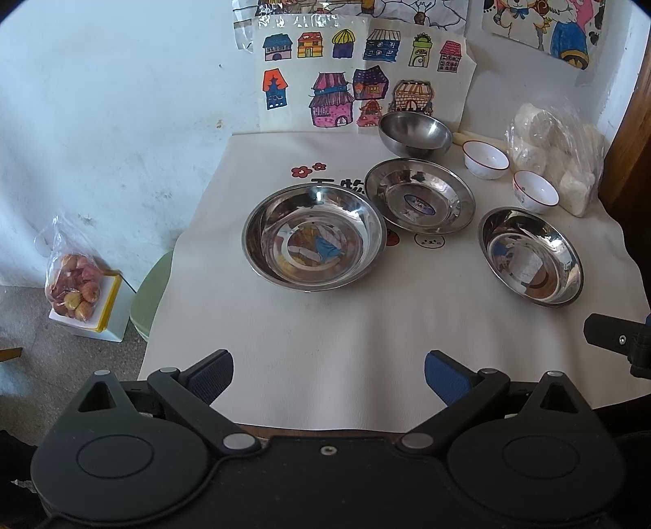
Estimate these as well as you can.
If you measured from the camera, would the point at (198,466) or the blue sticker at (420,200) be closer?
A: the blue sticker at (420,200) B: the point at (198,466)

B

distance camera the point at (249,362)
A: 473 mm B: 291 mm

B

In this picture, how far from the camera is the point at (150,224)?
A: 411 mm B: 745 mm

B

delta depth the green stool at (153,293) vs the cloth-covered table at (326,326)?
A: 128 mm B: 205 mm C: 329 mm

C

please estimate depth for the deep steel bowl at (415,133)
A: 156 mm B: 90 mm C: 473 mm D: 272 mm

C

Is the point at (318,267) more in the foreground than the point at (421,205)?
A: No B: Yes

B

